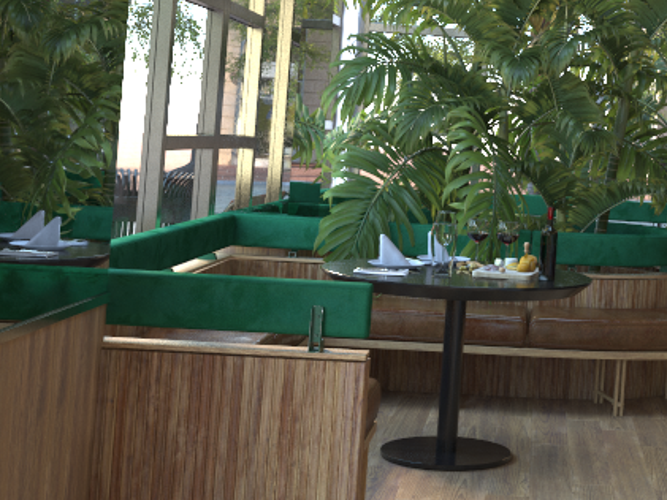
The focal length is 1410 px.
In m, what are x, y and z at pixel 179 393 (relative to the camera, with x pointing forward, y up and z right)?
(4.48, -0.42, -0.44)

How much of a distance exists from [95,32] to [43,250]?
0.66m

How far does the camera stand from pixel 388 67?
24.4 feet

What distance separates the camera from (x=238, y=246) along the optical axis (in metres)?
7.36

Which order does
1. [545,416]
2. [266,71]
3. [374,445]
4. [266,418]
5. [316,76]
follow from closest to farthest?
[266,418]
[374,445]
[545,416]
[266,71]
[316,76]

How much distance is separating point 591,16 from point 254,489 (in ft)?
14.2

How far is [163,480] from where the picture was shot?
4498 millimetres

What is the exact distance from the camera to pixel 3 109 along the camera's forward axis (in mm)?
3548

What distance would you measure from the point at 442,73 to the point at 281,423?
3814 mm

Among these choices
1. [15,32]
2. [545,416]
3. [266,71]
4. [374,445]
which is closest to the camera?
[15,32]

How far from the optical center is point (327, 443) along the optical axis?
174 inches

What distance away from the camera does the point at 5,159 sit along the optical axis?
11.8 feet

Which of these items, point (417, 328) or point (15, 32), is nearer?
point (15, 32)

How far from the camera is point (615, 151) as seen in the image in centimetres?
744

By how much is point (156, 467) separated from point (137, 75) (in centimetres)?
218

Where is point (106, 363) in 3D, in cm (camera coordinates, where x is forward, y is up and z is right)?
(449, -33, -65)

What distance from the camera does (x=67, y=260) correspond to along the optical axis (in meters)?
4.12

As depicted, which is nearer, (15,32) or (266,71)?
(15,32)

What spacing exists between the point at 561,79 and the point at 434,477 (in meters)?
2.73

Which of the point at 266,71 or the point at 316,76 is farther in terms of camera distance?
the point at 316,76

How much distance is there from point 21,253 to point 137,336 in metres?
1.99

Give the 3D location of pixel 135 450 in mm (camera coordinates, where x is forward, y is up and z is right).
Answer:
(4501, -584, -564)

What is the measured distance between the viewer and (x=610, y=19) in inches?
311
